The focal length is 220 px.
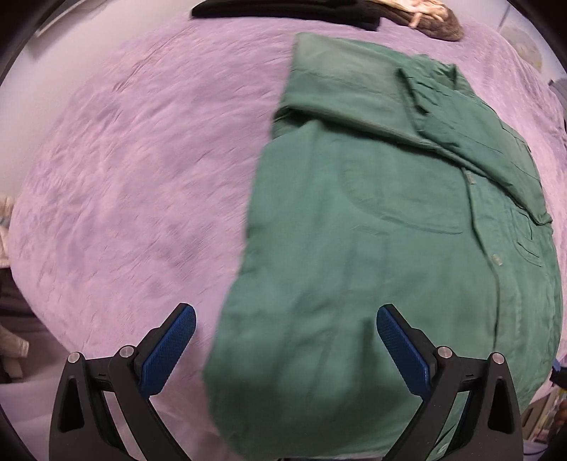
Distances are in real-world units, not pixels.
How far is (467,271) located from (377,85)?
9.70 inches

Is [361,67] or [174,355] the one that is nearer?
[174,355]

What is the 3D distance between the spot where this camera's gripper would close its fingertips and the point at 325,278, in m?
0.033

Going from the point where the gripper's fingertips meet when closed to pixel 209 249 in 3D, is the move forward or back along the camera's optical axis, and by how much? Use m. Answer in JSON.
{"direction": "forward", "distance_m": 0.030}

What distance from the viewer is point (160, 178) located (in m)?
0.175

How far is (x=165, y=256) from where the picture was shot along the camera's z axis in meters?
0.158

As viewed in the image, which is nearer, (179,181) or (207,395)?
(207,395)

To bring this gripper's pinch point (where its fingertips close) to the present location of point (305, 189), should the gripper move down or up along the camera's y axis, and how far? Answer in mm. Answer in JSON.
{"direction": "up", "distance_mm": 75}

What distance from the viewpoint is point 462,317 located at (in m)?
0.126

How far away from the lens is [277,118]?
0.184 meters

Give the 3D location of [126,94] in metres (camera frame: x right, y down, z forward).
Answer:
(-0.238, -0.222, 0.210)

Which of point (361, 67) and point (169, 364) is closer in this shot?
point (169, 364)

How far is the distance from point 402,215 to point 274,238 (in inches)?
4.40

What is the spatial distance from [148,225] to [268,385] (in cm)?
15.9

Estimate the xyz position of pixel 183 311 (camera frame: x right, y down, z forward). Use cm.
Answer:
(-5.4, 3.8, 10.5)

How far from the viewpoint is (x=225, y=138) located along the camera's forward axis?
18.5 centimetres

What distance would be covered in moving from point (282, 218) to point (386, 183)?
102 mm

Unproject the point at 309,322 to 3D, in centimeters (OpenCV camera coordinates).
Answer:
(1.7, 5.1, 13.3)

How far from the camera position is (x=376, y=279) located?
0.145 metres

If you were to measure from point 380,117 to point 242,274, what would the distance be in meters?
0.217

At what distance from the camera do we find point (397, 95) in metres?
0.213

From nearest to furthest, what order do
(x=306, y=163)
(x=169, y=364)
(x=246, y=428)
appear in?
1. (x=169, y=364)
2. (x=246, y=428)
3. (x=306, y=163)

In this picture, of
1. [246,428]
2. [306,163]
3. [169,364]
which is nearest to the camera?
[169,364]

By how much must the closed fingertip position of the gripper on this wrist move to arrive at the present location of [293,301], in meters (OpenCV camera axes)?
(0.007, 0.004, 0.006)

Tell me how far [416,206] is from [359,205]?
0.062 meters

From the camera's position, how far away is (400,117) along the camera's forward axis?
20.4 centimetres

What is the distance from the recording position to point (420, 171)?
0.614ft
